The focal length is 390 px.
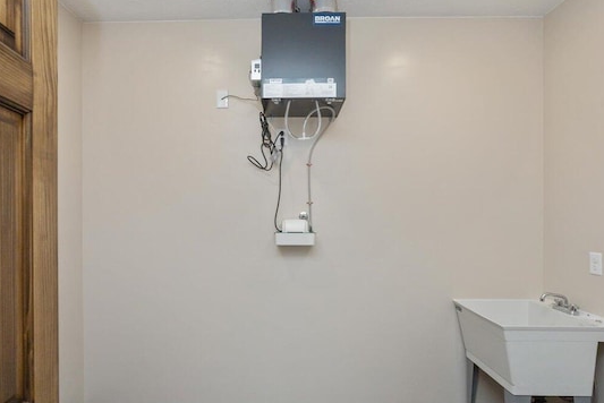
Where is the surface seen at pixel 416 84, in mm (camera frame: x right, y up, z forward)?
(737, 752, 2484)

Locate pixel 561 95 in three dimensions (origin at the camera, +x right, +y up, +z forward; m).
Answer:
(1.54, 0.63, 2.27)

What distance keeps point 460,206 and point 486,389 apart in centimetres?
118

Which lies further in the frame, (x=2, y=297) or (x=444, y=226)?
(x=444, y=226)

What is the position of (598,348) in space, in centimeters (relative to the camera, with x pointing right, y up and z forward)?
(154, -76, 195)

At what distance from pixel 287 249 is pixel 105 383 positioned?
57.8 inches

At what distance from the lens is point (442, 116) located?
2.47 metres

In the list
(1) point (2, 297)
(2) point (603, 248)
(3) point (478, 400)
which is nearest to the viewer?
(1) point (2, 297)

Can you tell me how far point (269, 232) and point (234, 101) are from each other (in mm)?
881

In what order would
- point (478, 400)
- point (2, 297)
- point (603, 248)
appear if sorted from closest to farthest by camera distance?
point (2, 297) → point (603, 248) → point (478, 400)

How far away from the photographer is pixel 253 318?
98.6 inches

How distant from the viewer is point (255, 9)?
2.42 meters

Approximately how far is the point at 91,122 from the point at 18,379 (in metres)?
2.16

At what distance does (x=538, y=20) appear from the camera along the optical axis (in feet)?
8.06

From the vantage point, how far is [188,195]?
2.53 metres

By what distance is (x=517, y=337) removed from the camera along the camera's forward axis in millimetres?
1809

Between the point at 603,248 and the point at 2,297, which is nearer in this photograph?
the point at 2,297

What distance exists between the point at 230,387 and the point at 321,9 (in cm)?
236

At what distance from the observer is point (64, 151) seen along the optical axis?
239cm

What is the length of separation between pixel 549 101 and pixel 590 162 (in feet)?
1.76

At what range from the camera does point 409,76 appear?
8.16ft

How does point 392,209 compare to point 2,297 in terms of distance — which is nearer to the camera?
point 2,297

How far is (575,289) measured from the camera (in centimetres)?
214
